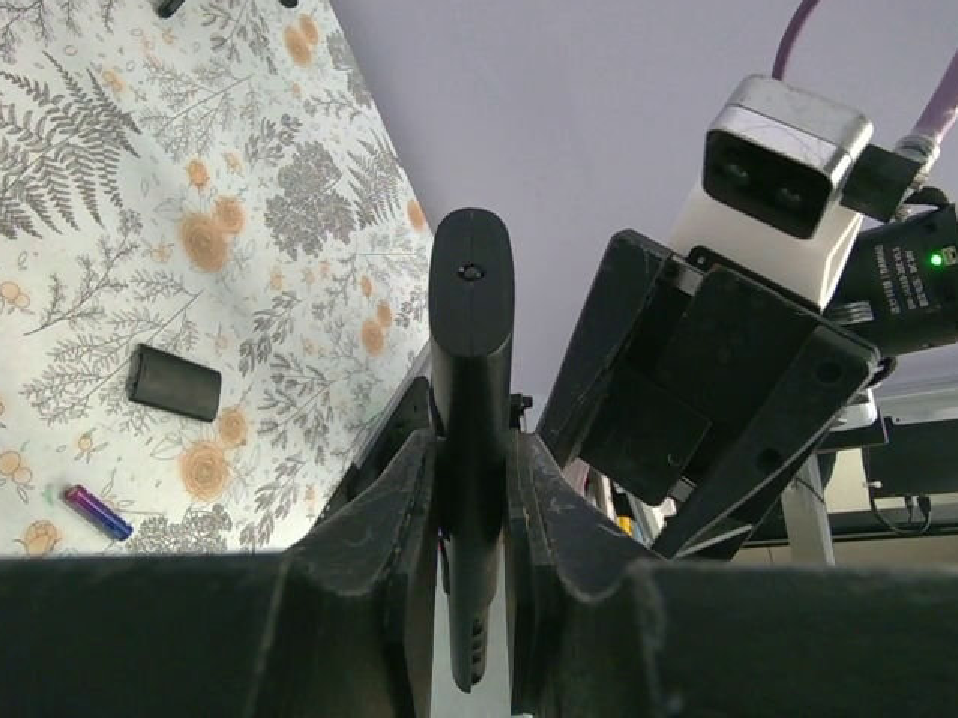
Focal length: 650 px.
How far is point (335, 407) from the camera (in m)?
0.599
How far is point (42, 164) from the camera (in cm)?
38.5
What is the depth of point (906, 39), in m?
0.634
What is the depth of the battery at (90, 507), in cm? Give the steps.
Actual size: about 4.6 cm
Endpoints: (66, 488), (128, 538)
Size in pixels = sqrt((128 - 66)^2 + (538 - 488)^2) = 80 px
Distance from the camera = focal length * actual size / size in pixels = 650 * 4.6 / 80 = 37.4 cm
